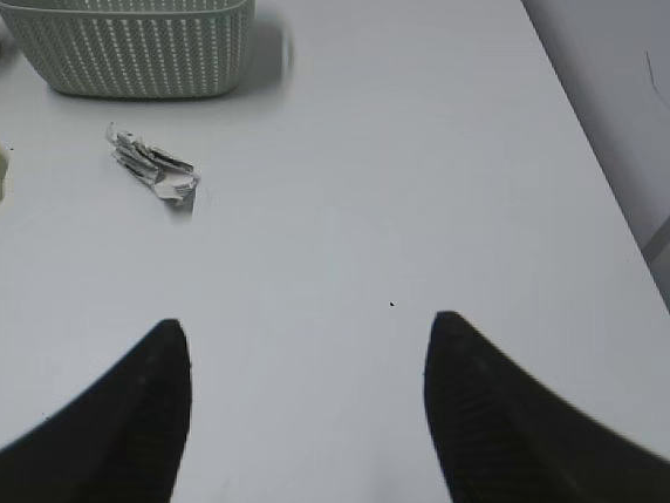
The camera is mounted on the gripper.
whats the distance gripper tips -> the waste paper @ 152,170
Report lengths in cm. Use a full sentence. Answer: The separation between the fingertips and the waste paper @ 152,170 measures 34.9 cm.
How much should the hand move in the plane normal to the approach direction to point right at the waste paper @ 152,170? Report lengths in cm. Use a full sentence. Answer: The alignment correction needed for the waste paper @ 152,170 in the tool frame is 11.4 cm left and 5.9 cm down.
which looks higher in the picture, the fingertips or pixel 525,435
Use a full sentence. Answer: In the picture, the fingertips appear higher than pixel 525,435.
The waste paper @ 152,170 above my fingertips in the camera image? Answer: Yes.
